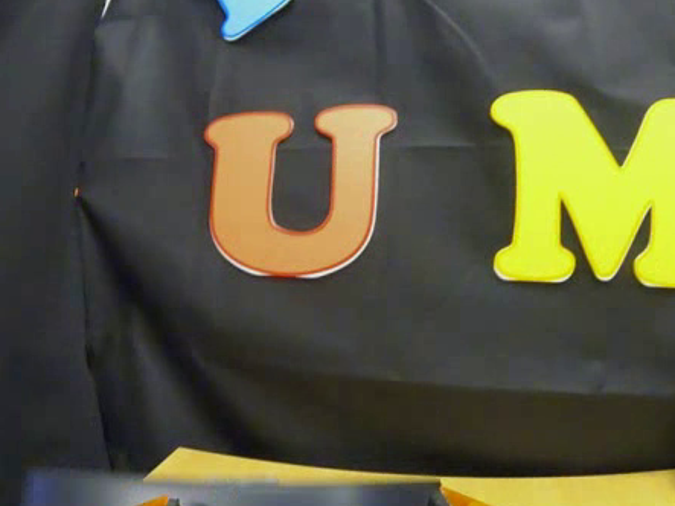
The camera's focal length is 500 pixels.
In terms of distance to the camera, which is greater: the spot at (674, 139) or the spot at (244, 215)?
A) the spot at (244, 215)
B) the spot at (674, 139)
A
Under 500 mm from the camera, the spot at (3, 162)?
A) No
B) Yes
A
the depth at the spot at (483, 468)?
A) 667 mm
B) 377 mm
A
How far is it from the spot at (591, 2) over to the spot at (483, 468)?
A) 1664 mm
B) 831 mm
B
Depth-wise, how much farther is the spot at (37, 432) than the spot at (591, 2)?
A) 191 mm
B) 110 mm
C) 63 mm
A
distance from camera to the spot at (159, 247)?
A) 226 mm
B) 121 mm
C) 783 mm
D) 420 mm
C
Checking: how far is the spot at (37, 432) from the spot at (674, 139)?
A) 1199 mm
B) 503 mm
C) 777 mm
A
